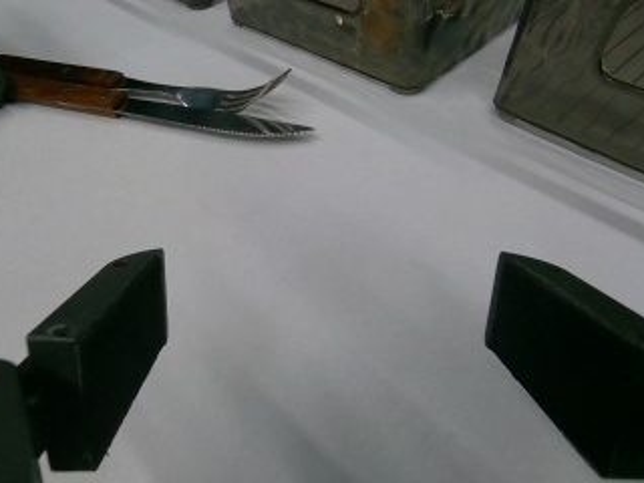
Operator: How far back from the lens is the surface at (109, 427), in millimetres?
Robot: 68 mm
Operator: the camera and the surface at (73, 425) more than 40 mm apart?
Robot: yes
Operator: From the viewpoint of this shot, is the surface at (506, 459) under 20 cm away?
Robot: yes
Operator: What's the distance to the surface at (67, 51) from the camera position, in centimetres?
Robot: 28.1 cm
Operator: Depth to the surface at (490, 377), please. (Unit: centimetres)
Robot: 13.3 cm
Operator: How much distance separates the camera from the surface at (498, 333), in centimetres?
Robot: 9.8 cm
